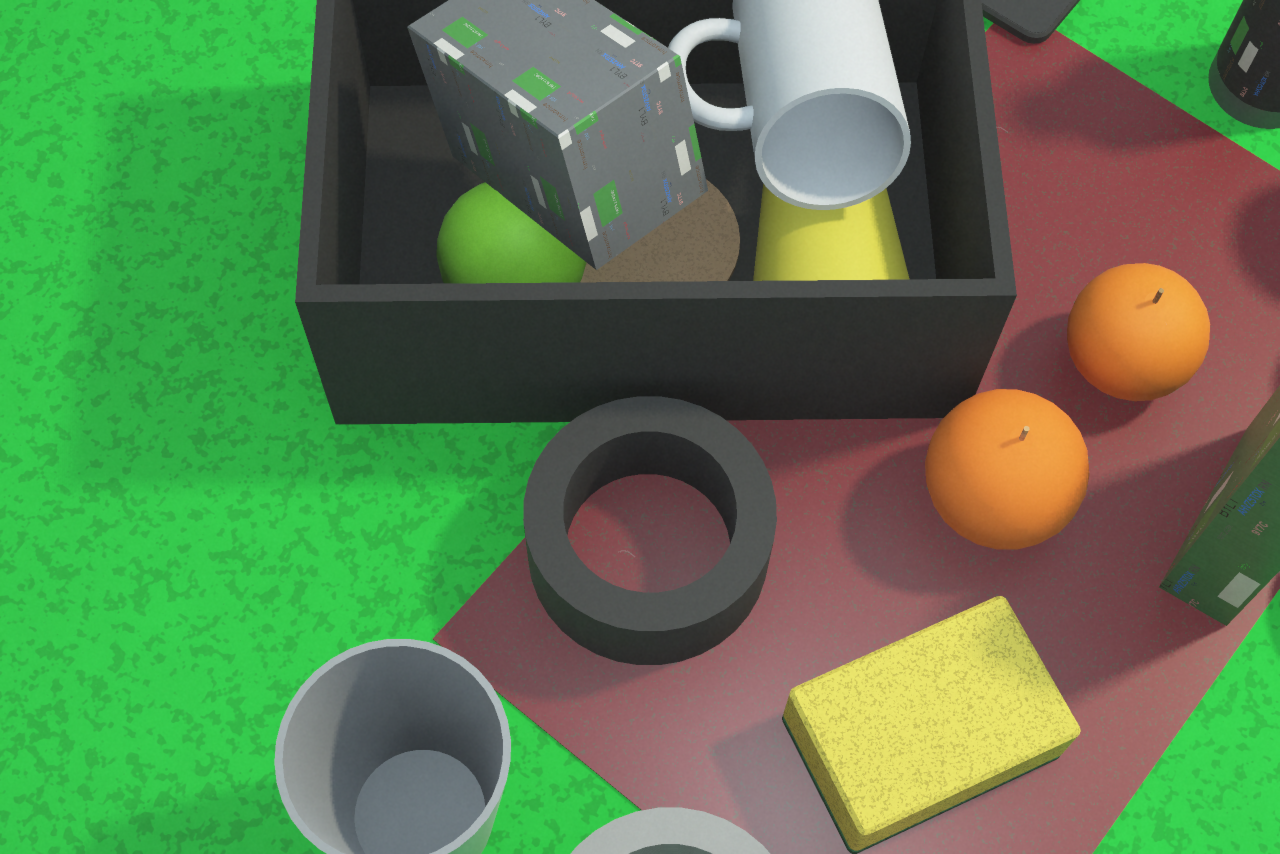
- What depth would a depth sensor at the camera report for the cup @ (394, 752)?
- around 78.1cm
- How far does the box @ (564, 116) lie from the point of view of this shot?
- around 73.1cm
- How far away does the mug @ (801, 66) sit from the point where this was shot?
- around 77.2cm
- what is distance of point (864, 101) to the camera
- around 83.8cm
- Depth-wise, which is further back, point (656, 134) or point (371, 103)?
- point (371, 103)
